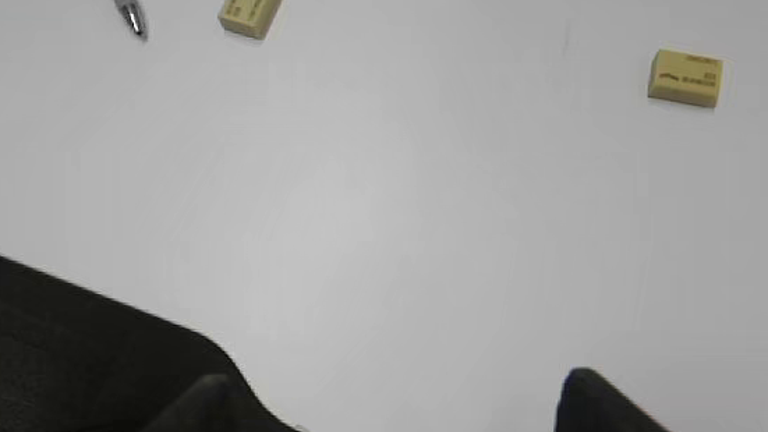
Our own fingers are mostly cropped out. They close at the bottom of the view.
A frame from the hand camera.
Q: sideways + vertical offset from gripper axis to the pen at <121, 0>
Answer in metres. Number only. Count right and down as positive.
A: (-0.138, -0.058)
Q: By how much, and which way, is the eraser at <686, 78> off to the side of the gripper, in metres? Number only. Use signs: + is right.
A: +0.146
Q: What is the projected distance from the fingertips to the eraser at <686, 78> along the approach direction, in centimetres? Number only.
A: 24.5
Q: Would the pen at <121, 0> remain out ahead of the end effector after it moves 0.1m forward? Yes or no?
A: yes
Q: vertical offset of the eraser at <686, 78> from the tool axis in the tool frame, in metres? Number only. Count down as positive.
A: -0.024
